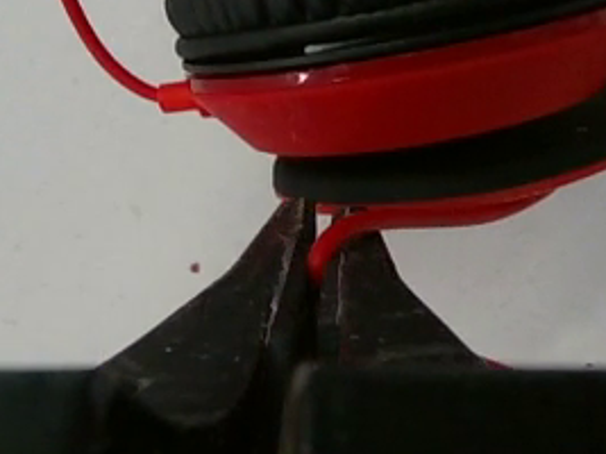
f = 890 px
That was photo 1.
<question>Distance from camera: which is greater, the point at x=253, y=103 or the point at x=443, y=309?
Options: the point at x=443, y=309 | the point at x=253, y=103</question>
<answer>the point at x=443, y=309</answer>
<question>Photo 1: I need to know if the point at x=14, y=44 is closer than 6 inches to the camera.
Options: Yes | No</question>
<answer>No</answer>
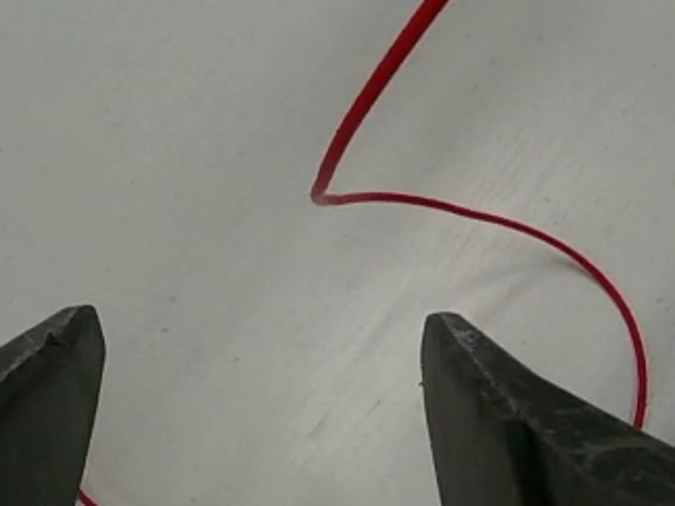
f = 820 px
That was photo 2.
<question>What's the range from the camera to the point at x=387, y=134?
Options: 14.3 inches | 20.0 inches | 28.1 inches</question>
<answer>14.3 inches</answer>
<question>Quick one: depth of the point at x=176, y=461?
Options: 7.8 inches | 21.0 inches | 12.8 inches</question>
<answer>12.8 inches</answer>
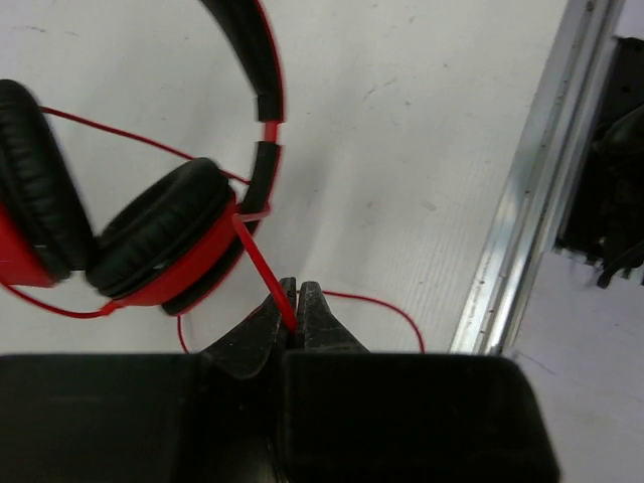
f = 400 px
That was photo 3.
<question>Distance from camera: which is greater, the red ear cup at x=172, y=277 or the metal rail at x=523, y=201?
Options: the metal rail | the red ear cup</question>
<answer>the metal rail</answer>
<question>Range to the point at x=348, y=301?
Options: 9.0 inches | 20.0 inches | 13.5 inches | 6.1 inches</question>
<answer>13.5 inches</answer>
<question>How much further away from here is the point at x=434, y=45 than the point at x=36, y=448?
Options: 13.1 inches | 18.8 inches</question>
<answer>13.1 inches</answer>
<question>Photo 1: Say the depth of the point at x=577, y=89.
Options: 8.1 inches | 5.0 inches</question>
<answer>5.0 inches</answer>
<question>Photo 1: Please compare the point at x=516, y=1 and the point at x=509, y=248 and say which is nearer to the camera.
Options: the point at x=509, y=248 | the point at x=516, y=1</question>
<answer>the point at x=516, y=1</answer>
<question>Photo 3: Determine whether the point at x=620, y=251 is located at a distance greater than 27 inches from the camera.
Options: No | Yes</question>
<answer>No</answer>
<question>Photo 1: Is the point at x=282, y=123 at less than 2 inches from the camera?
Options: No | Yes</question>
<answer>No</answer>
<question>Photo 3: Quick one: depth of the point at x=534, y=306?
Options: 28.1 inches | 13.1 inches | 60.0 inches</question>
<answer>13.1 inches</answer>
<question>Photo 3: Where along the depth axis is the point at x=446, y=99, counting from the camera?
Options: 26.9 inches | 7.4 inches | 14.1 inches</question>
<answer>14.1 inches</answer>
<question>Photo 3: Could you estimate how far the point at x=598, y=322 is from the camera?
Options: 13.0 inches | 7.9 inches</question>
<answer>13.0 inches</answer>
